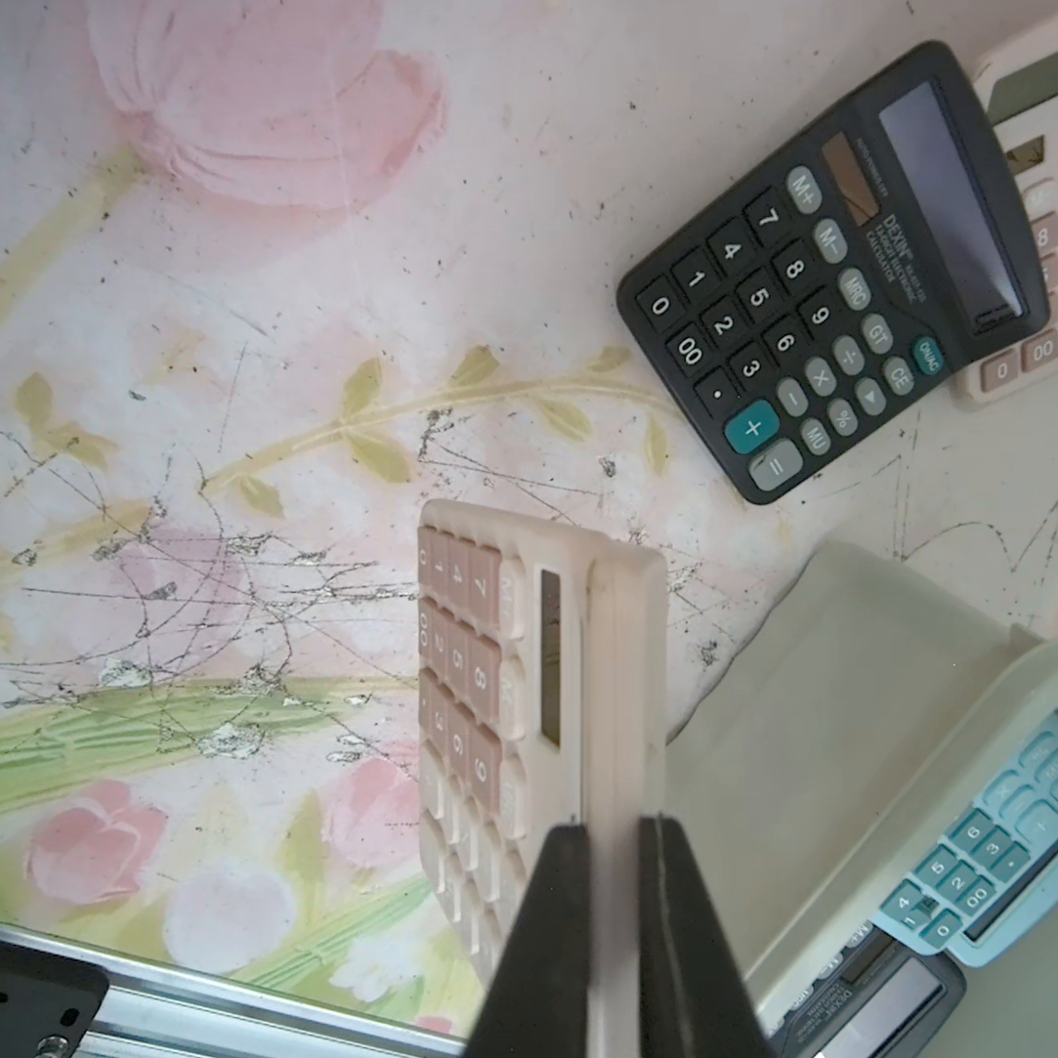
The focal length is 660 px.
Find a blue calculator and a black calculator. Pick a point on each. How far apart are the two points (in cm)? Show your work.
Blue calculator: pixel (1057, 803), depth ~ 29.6 cm
Black calculator: pixel (855, 274), depth ~ 26.6 cm
Gap across the image ~ 23.7 cm
Depth gap = 29.6 - 26.6 = 3.0 cm
Straight-line distance = sqrt(gap across the image**2 + depth gap**2) = sqrt(23.7**2 + 3.0**2) = 23.9 cm
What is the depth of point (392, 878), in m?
0.340
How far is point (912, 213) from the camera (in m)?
0.260
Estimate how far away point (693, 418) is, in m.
0.286
